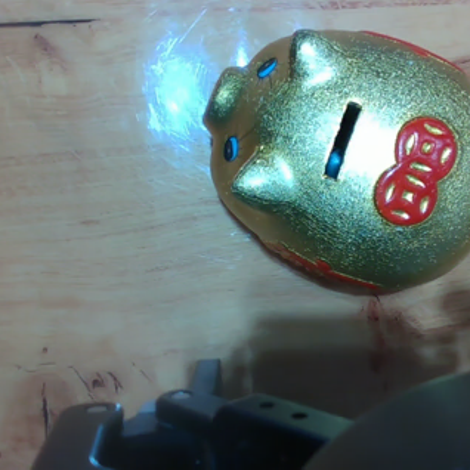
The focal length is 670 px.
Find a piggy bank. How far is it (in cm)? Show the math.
Location: (352, 123)
Edges: (343, 281), (363, 32)
Size in the image = sqrt((363 - 343)^2 + (281 - 32)^2) = 250 px
Physical size ≈ 12.5 cm
Depth = focal length * physical size / size in the image = 670 * 12.5 / 250 = 33.5 cm
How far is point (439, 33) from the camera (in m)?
0.424
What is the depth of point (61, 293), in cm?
42.9
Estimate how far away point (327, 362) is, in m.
0.430
